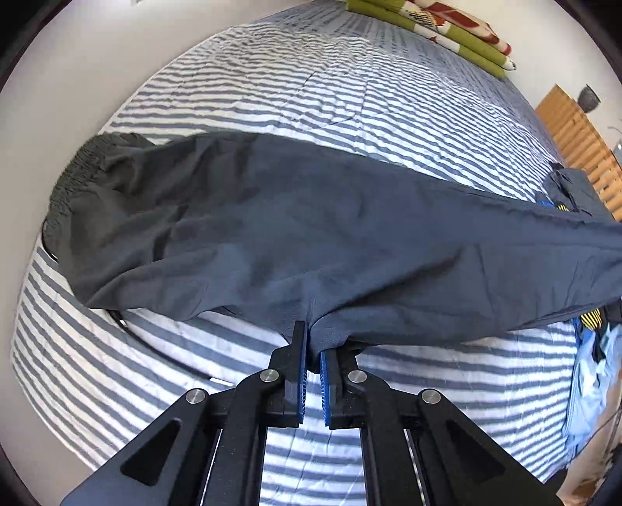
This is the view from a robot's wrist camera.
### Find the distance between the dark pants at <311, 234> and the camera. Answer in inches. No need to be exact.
It's about 7 in away.

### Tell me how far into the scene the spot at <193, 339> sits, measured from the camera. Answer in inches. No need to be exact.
Somewhere near 7 in.

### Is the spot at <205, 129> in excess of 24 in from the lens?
No

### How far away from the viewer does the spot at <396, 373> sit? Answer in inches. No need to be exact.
The camera is 8 in from the spot at <396, 373>.

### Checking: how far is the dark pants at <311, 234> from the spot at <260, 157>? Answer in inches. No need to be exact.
roughly 4 in

